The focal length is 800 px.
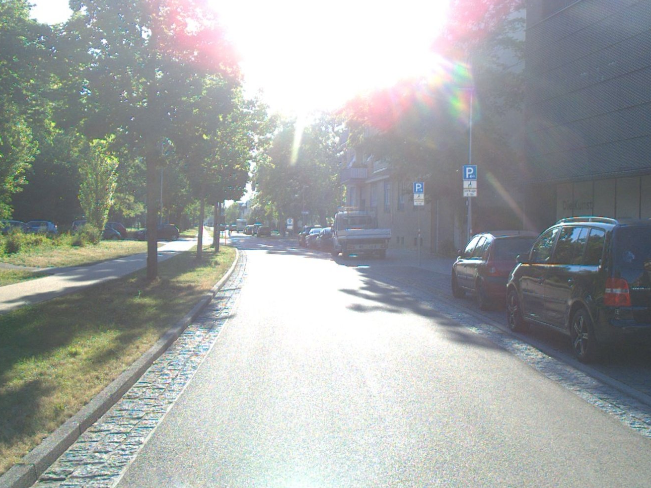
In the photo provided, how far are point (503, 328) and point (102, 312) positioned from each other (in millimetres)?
6993

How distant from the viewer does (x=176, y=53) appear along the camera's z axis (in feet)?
53.6

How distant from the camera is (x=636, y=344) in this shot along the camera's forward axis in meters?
8.78

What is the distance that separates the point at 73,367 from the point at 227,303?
7720 millimetres

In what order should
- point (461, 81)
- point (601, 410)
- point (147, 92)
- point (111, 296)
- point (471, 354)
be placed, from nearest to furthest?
point (601, 410) → point (471, 354) → point (111, 296) → point (147, 92) → point (461, 81)

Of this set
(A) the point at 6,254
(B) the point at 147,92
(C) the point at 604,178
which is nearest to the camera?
(B) the point at 147,92

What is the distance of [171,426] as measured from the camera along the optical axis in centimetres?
697

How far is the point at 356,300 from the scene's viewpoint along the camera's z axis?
1728cm

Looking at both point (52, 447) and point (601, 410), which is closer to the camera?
point (52, 447)

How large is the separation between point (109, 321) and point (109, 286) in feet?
22.7

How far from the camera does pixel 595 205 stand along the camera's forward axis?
103 feet

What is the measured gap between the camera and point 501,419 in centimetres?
713

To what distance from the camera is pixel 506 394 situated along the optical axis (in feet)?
27.0

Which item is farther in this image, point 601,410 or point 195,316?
point 195,316

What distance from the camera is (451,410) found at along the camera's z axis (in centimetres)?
740

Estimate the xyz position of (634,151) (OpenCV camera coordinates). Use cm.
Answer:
(1053, -299, 2733)

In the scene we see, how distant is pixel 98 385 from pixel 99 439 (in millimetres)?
1928

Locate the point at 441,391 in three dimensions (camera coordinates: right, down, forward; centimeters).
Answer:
(119, 145, 830)

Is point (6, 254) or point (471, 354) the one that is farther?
point (6, 254)

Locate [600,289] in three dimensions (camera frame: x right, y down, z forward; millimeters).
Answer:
(3095, 490, 9053)

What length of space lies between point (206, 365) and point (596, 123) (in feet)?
78.4

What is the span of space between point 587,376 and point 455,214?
30661mm

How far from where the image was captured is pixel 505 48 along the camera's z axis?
43.7m
